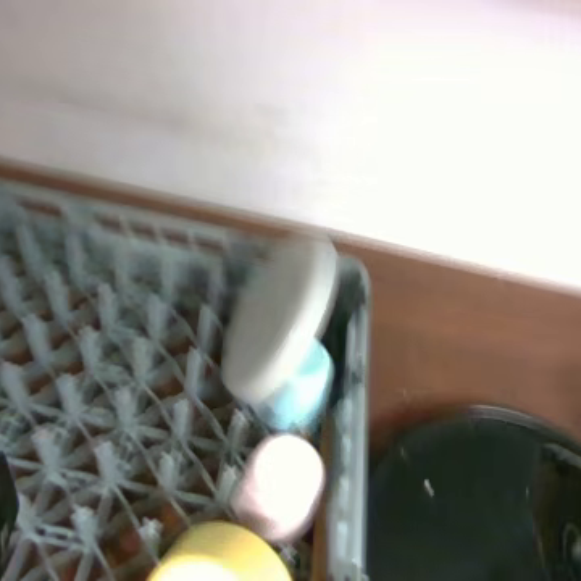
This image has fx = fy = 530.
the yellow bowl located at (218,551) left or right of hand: left
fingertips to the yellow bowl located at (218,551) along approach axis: 18.7 centimetres
